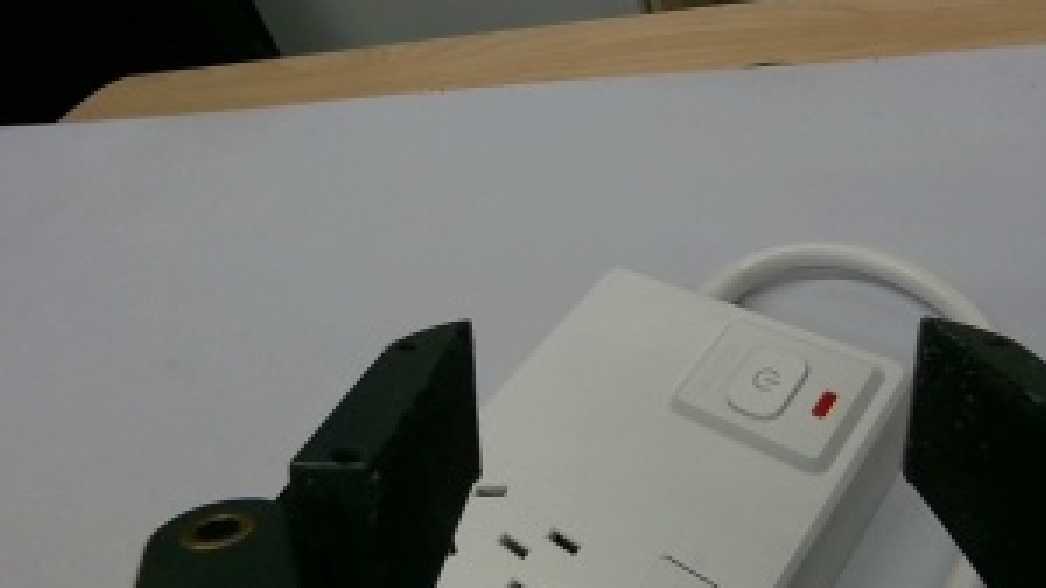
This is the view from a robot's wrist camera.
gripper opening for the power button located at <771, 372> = 1.2 cm.
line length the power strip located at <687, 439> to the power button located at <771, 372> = 2.3 cm.
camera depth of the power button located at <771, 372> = 16.4 cm.
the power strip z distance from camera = 16.2 cm.
